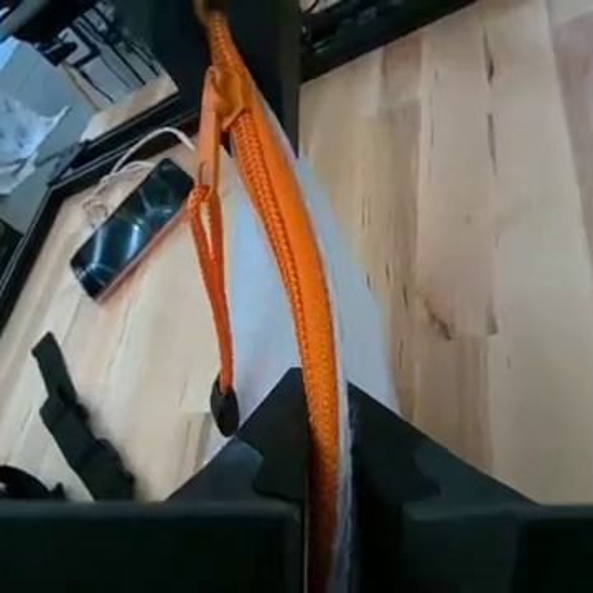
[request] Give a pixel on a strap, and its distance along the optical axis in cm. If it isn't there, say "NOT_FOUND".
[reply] [74, 419], 41.1 centimetres
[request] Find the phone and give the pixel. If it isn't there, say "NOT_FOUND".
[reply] [134, 233]
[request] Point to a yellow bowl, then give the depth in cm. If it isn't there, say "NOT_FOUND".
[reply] NOT_FOUND
